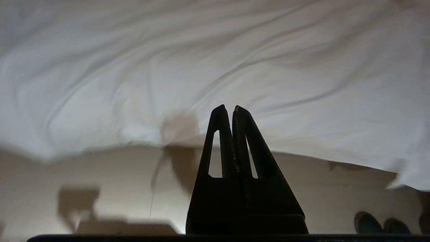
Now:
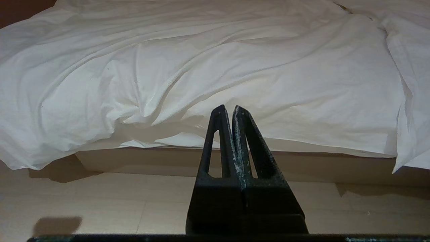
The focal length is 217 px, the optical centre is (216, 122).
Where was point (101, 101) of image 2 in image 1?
[116, 123]
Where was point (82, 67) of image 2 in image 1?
[88, 86]
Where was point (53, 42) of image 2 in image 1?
[42, 42]
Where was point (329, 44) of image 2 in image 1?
[367, 69]
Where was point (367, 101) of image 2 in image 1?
[387, 135]
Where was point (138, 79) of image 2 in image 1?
[156, 106]
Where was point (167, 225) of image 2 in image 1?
[179, 194]
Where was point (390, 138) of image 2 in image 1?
[394, 159]
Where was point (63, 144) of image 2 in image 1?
[77, 148]
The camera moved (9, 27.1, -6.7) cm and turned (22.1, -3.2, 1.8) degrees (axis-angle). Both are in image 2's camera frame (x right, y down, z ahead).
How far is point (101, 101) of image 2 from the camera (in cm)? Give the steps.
Match in image 1: (116, 123)
Lens distortion: small
With the camera's turn undone = (116, 123) rotated by (-22.1, 3.2, -1.8) degrees = (124, 213)
Shift in y = 213 - 101 = 112 px
Pixels from centre = 213 - 122 = 91 px
Depth = (focal length * move down - pixels from centre * move ahead) / shift = (217 * 27.1 - 91 * (-6.7)) / 112 = (5880.7 - (-609.7)) / 112 = 6490.4 / 112 = 57.9 cm
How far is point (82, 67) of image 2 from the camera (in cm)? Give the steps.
Match in image 1: (88, 86)
Lens distortion: small
With the camera's turn undone = (88, 86) rotated by (-22.1, 3.2, -1.8) degrees = (102, 174)
Shift in y = 174 - 67 = 107 px
Pixels from centre = 174 - 122 = 52 px
Depth = (focal length * move down - pixels from centre * move ahead) / shift = (217 * 27.1 - 52 * (-6.7)) / 107 = (5880.7 - (-348.4)) / 107 = 6229.1 / 107 = 58.2 cm
